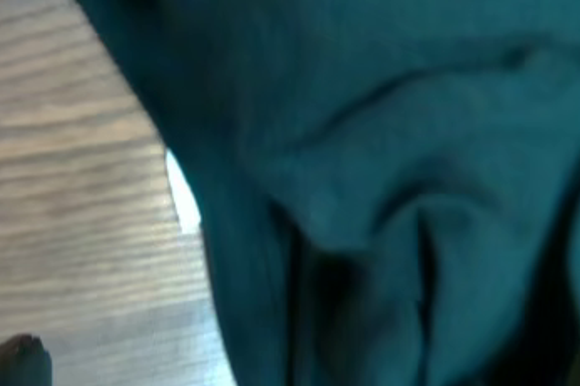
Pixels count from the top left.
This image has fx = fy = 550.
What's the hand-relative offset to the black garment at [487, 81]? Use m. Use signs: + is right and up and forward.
0.053, 0.026, 0.087
